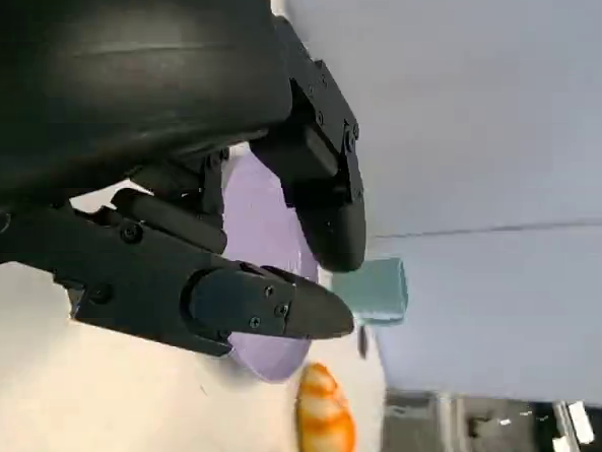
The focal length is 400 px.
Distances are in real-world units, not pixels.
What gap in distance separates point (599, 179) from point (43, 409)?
567mm

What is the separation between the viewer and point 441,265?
24.23 inches

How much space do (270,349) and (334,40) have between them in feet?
1.241

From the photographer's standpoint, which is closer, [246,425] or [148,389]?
[148,389]

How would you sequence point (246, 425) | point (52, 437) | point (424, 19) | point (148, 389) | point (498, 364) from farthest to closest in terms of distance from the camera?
point (498, 364) → point (424, 19) → point (246, 425) → point (148, 389) → point (52, 437)

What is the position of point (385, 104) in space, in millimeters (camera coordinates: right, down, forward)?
(109, -158, 516)

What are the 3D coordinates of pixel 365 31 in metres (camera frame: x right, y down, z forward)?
(0.078, -0.235, 0.478)

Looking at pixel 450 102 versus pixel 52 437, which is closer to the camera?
pixel 52 437

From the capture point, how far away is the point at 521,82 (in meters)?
0.445

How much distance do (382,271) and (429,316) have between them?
218 mm

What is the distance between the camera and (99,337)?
21.0 cm

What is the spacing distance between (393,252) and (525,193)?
8.16 inches

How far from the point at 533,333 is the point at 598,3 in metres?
0.451

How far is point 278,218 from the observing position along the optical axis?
1.319 ft

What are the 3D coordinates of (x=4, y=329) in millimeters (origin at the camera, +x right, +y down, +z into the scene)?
(-125, 44, 166)

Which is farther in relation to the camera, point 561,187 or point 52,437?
point 561,187

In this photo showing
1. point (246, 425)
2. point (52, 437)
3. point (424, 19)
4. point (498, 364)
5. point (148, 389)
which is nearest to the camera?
point (52, 437)

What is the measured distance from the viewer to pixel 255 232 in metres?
0.361

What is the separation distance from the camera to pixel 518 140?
479 mm

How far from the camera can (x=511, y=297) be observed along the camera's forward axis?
596mm

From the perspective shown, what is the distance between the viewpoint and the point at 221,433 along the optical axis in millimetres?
306

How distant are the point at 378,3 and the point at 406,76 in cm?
9.0

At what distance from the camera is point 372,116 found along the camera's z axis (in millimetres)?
532
